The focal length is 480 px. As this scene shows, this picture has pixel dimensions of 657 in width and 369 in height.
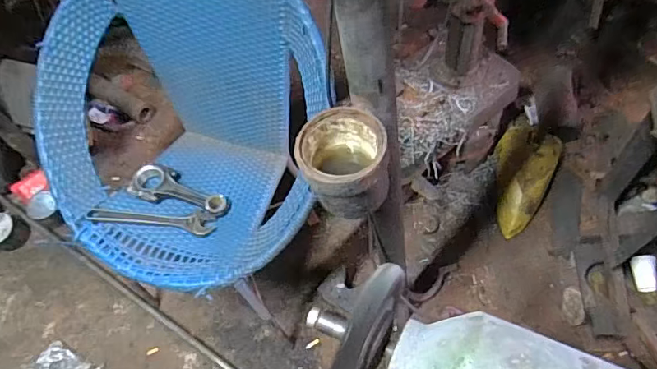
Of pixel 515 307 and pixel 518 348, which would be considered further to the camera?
pixel 515 307

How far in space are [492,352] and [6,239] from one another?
6.203 feet

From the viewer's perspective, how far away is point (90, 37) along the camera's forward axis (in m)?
1.230

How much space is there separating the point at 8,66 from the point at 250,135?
1050 mm

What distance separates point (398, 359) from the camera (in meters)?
0.408

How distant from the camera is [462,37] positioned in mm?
1450

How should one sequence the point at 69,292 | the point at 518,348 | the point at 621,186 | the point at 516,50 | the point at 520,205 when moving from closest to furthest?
the point at 518,348
the point at 621,186
the point at 520,205
the point at 69,292
the point at 516,50

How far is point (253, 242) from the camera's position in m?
1.091

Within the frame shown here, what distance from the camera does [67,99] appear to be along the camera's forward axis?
1264 mm

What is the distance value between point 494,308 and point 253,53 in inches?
39.66

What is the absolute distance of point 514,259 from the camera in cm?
151.1

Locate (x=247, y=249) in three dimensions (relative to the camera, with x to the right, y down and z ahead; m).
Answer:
(-0.179, 0.147, 1.097)

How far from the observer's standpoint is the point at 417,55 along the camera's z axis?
1.532 meters

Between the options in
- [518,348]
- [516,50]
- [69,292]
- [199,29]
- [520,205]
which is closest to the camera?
[518,348]

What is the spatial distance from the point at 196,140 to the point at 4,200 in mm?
1023

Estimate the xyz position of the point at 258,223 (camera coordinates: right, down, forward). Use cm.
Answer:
(-16.2, 9.5, 116.3)

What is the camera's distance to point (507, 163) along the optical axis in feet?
5.361

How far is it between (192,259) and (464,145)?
3.100ft

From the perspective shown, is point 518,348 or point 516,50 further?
point 516,50

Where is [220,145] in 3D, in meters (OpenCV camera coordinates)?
(-0.285, -0.105, 1.338)

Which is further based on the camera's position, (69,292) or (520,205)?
(69,292)

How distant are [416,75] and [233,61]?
637 mm

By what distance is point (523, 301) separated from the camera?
1.498 metres
